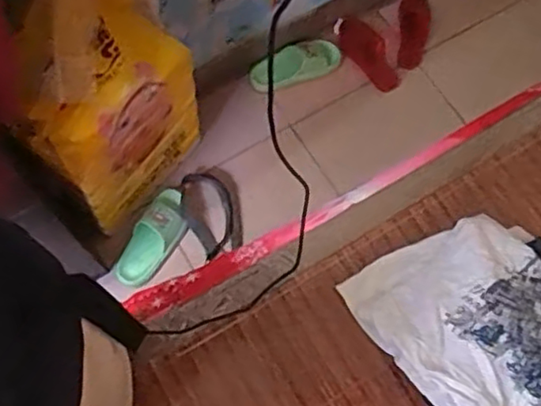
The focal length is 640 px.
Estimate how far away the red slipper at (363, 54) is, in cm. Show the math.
Edge pixels: (338, 20), (399, 83)
Physical size parallel to the image plane ≈ 22.9 cm
Size in pixels = sqrt((399 - 338)^2 + (83 - 20)^2) = 88 px
Depth = focal length * physical size / size in pixels = 640 * 22.9 / 88 = 166.5 cm
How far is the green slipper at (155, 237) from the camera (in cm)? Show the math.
Edge pixels: (182, 192), (120, 283)
Physical size parallel to the image plane ≈ 24.9 cm
Size in pixels = sqrt((182 - 120)^2 + (283 - 192)^2) = 110 px
Depth = focal length * physical size / size in pixels = 640 * 24.9 / 110 = 144.9 cm
